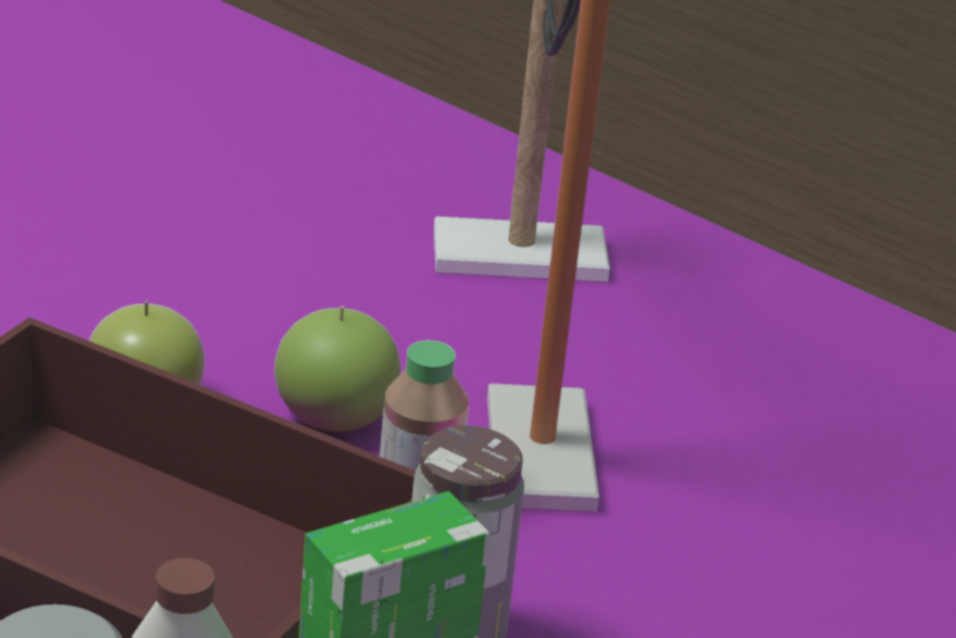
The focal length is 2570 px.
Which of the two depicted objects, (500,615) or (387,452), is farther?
(387,452)

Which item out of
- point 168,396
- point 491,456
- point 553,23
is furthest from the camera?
point 553,23

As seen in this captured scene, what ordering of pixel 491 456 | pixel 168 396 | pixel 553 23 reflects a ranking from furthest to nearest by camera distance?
pixel 553 23 → pixel 168 396 → pixel 491 456

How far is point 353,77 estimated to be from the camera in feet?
7.078

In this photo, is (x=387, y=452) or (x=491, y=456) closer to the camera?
(x=491, y=456)

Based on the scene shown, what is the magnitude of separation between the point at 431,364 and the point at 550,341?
0.098m

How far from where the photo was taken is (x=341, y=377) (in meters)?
1.663

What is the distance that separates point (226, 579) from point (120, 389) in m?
0.155

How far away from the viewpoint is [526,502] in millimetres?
1651

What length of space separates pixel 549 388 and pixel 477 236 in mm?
274

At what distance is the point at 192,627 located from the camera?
4.313ft

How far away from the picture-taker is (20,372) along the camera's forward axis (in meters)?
1.658

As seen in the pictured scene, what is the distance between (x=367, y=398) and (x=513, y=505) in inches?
9.07

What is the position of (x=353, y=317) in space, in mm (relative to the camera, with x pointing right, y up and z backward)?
(-82, 1, -1689)

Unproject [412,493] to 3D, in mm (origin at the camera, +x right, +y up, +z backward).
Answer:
(-39, -105, -1550)

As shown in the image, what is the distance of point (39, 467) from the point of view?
164.2cm

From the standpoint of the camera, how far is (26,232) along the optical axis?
6.216 ft

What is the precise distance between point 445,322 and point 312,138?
28.6 cm

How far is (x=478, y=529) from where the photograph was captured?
1.314 metres

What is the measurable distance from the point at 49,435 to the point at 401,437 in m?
0.241

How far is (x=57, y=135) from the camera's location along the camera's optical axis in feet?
6.648

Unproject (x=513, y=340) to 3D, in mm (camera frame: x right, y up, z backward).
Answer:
(25, -15, -1827)

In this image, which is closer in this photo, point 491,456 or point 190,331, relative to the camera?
point 491,456
